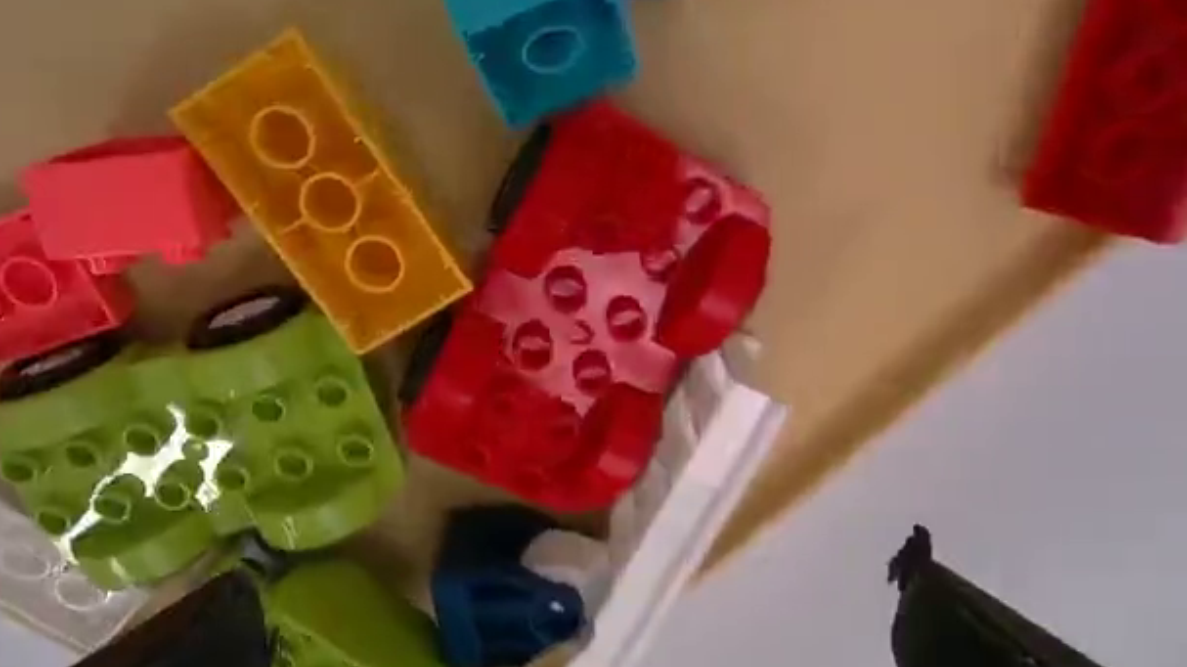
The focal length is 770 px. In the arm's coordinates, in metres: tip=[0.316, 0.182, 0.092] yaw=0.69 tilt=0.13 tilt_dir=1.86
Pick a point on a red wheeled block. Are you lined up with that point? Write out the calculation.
Red wheeled block: pixel (571, 323)
Where the gripper would land: (560, 352)
Offset right in the image ~ 0.003 m
Offset up in the image ~ 0.007 m
Image right, in the arm's axes = (cos(yaw), sin(yaw)) = (cos(0.69), sin(0.69)) = (0.771, 0.637)
Image up, in the arm's axes = (-sin(yaw), cos(yaw)) = (-0.637, 0.771)
Move = offset right * image right + offset up * image up = 0.003 * (0.771, 0.637) + 0.007 * (-0.637, 0.771) = (-0.002, 0.007) m
New position = tip + move = (0.316, 0.182) + (-0.002, 0.007) = (0.314, 0.189) m
Length of the move = sqrt((-0.002)**2 + 0.007**2) = 0.007 m
Lined up (within 0.02 m)? 0.007 < 0.02, so yes
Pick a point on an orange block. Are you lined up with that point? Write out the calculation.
Orange block: pixel (327, 196)
Where the gripper would land: (560, 352)
Offset right in the image ~ -0.050 m
Offset up in the image ~ 0.037 m
Image right, in the arm's axes = (cos(yaw), sin(yaw)) = (cos(0.69), sin(0.69)) = (0.771, 0.637)
Image up, in the arm's axes = (-sin(yaw), cos(yaw)) = (-0.637, 0.771)
Move = offset right * image right + offset up * image up = -0.050 * (0.771, 0.637) + 0.037 * (-0.637, 0.771) = (-0.062, -0.003) m
New position = tip + move = (0.316, 0.182) + (-0.062, -0.003) = (0.254, 0.179) m
Length of the move = sqrt((-0.062)**2 + (-0.003)**2) = 0.062 m
Lined up (within 0.02 m)? 0.062 >= 0.02, so no
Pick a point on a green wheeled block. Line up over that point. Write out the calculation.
Green wheeled block: pixel (192, 443)
Where the gripper would land: (560, 352)
Offset right in the image ~ -0.089 m
Offset up in the image ~ -0.023 m
Image right, in the arm's axes = (cos(yaw), sin(yaw)) = (cos(0.69), sin(0.69)) = (0.771, 0.637)
Image up, in the arm's axes = (-sin(yaw), cos(yaw)) = (-0.637, 0.771)
Move = offset right * image right + offset up * image up = -0.089 * (0.771, 0.637) + (-0.023) * (-0.637, 0.771) = (-0.054, -0.074) m
New position = tip + move = (0.316, 0.182) + (-0.054, -0.074) = (0.262, 0.108) m
Length of the move = sqrt((-0.054)**2 + (-0.074)**2) = 0.092 m
Lined up already (within 0.02 m)? 0.092 >= 0.02, so no
